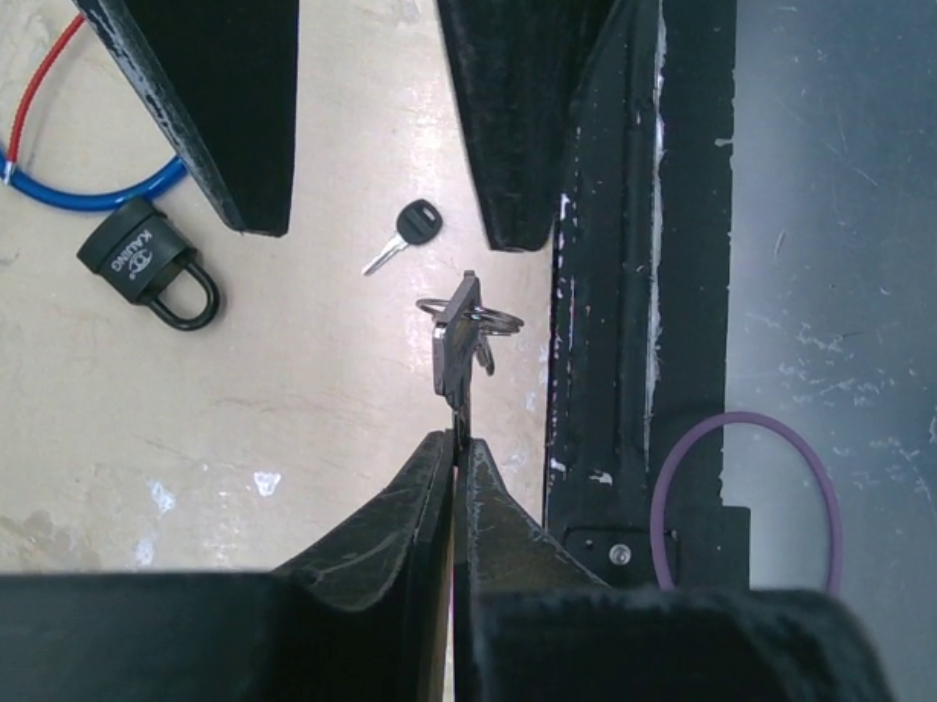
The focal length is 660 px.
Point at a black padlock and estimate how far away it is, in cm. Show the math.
Location: (138, 252)
Endpoints: (104, 223), (216, 315)
Apparent size = √((216 - 104)² + (315 - 223)²) = 145 px
True size ≈ 8.9 cm
Distance = focal length · true size / apparent size = 660 · 8.9 / 145 = 40.5 cm
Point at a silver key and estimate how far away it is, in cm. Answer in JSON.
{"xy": [417, 220], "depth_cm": 43.0}
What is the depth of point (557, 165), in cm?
9.7
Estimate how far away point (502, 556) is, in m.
0.081
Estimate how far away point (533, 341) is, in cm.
42.9
